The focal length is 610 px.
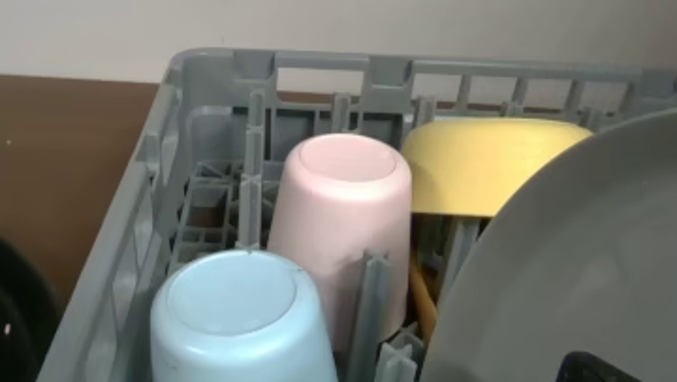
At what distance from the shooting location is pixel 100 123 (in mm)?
525

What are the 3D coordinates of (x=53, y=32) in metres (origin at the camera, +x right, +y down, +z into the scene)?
(-0.289, -0.160, 0.576)

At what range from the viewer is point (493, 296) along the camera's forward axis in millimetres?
240

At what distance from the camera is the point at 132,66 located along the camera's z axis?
0.601m

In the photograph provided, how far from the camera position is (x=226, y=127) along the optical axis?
0.442 m

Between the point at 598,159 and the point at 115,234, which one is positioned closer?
the point at 598,159

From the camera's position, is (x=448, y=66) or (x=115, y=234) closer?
(x=115, y=234)

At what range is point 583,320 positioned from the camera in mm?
214

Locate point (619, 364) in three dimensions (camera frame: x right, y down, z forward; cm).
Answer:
(8.4, 5.2, 20.2)

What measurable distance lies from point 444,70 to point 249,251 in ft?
0.859

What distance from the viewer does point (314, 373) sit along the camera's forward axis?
0.673ft

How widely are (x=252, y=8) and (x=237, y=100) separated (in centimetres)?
18.0

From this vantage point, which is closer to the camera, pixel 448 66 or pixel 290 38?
pixel 448 66

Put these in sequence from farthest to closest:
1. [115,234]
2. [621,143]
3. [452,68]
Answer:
[452,68] → [115,234] → [621,143]

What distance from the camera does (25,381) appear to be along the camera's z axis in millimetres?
281

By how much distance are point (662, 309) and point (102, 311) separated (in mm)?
177

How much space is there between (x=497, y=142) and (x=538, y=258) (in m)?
0.094

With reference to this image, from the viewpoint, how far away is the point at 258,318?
0.636ft

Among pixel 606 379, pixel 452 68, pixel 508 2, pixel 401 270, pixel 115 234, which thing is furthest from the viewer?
pixel 508 2

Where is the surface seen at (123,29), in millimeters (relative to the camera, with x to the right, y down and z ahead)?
(-215, -162, 578)

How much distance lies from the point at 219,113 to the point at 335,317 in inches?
8.14

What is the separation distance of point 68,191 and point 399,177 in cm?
27.3

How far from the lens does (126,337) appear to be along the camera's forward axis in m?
0.245
